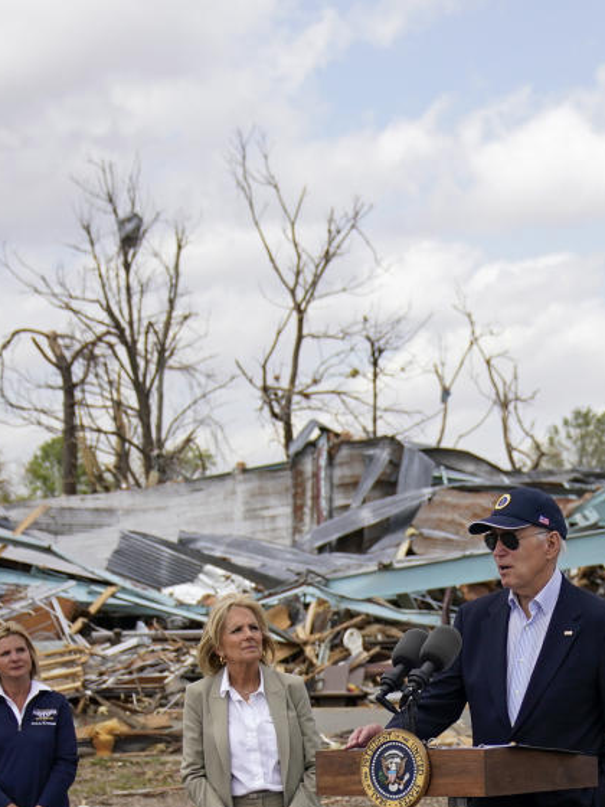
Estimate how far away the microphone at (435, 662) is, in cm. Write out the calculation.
Opposite edges: (450, 625), (412, 697)
Actual size across the view ≈ 23.1 cm
Apparent size = √((450 − 412)² + (697 − 625)²) = 81 px
Focal length ≈ 1450 px
Distance = focal length × actual size ÷ apparent size = 1450 × 23.1 ÷ 81 = 413.5 cm
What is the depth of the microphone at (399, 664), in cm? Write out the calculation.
Opposite edges: (422, 628), (381, 705)
Actual size across the view ≈ 24.8 cm
Apparent size = √((422 − 381)² + (705 − 628)²) = 87 px
Distance = focal length × actual size ÷ apparent size = 1450 × 24.8 ÷ 87 = 413.3 cm
